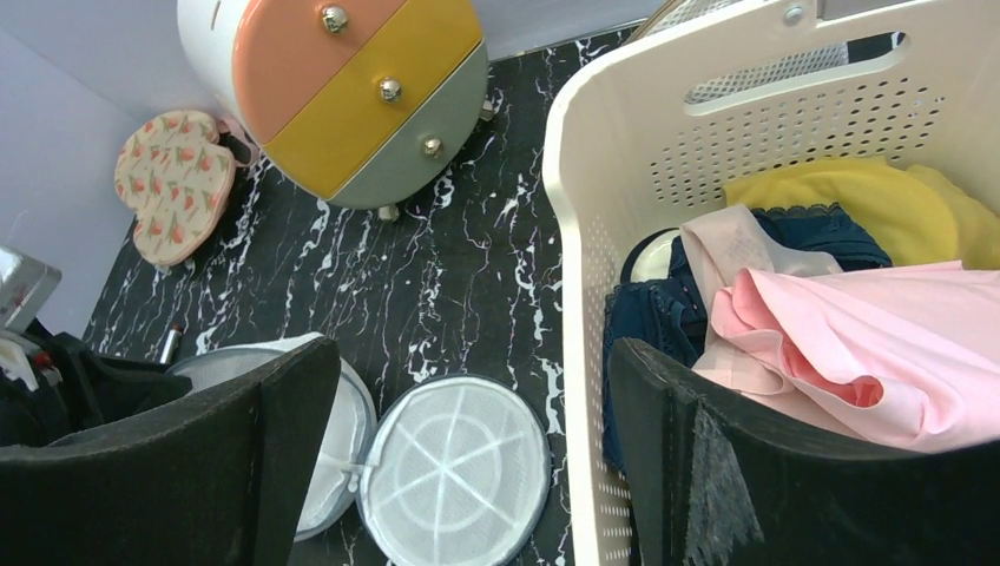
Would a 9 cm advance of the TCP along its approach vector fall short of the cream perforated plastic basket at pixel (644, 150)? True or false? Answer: True.
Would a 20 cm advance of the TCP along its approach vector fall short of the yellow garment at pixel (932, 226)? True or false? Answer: False.
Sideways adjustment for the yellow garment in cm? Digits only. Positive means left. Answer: -27.3
